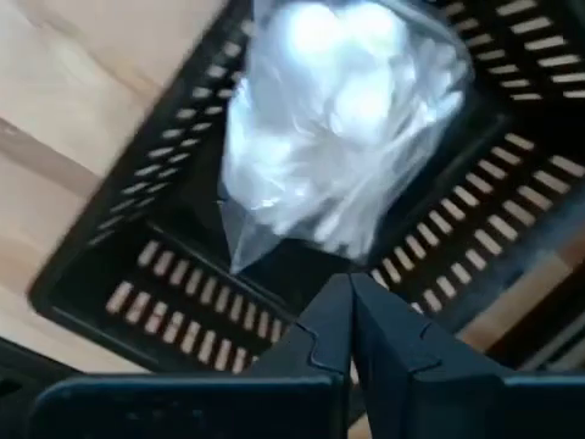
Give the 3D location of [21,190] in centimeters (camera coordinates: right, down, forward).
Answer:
(-10.2, -1.1, 15.3)

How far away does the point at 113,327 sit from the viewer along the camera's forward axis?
0.13 m

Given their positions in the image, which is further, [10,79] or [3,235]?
[3,235]

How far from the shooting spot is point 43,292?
114 mm

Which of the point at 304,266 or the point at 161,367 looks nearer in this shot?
the point at 161,367

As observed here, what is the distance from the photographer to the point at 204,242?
6.54 inches

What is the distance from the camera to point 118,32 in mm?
133

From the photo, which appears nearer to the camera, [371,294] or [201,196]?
[371,294]

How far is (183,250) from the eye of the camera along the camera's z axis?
16.5 centimetres

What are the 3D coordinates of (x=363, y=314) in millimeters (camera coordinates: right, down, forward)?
(15, 20, 83)

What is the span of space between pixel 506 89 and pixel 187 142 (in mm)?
116

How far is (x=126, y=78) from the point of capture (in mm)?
139

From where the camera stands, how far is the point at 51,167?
5.91 inches

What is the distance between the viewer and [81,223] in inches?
4.30

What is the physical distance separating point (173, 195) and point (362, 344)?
0.328 feet

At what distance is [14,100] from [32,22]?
0.03 m

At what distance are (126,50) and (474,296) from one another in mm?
144
